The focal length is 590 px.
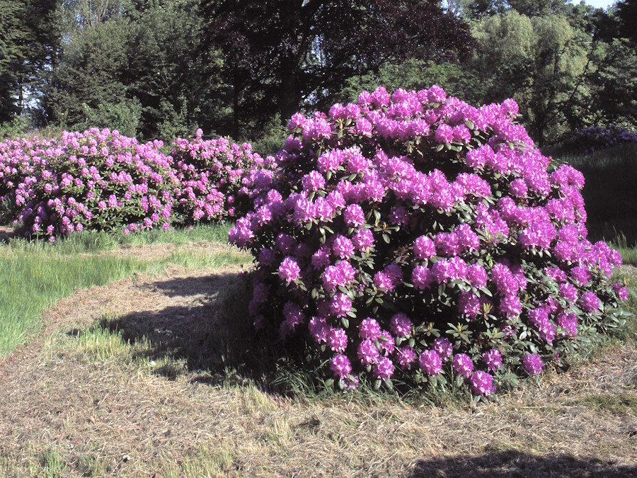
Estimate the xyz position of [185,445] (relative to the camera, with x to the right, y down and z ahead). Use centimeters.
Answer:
(-72, 113, 327)

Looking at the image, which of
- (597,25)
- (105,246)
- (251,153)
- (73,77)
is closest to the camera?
(105,246)

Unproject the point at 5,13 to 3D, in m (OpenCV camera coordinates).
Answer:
(-16.15, -11.67, 31.28)

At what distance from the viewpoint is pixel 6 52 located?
3108 centimetres

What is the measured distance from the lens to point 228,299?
5288mm

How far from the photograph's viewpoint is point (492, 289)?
11.8 feet

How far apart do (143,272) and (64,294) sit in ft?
3.64

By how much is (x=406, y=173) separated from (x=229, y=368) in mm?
1897

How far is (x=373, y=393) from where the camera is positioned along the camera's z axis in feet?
11.6

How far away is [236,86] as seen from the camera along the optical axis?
2079 cm

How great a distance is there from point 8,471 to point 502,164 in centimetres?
332

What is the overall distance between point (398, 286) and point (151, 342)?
2.19m

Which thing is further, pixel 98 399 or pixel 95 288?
pixel 95 288

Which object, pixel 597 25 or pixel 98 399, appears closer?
pixel 98 399

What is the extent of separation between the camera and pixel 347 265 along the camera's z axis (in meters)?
3.41

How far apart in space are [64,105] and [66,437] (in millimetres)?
24744

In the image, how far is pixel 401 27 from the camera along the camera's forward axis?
15061 mm

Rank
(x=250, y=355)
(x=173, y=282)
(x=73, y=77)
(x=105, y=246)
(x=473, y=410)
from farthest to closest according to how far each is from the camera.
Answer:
(x=73, y=77)
(x=105, y=246)
(x=173, y=282)
(x=250, y=355)
(x=473, y=410)

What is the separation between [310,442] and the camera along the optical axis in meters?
3.18

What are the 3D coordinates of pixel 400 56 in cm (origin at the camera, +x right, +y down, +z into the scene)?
(208, -459, 1472)

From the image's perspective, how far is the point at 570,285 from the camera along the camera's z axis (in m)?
3.90

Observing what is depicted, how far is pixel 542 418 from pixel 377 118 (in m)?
2.26

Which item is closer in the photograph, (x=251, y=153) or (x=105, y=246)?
(x=105, y=246)
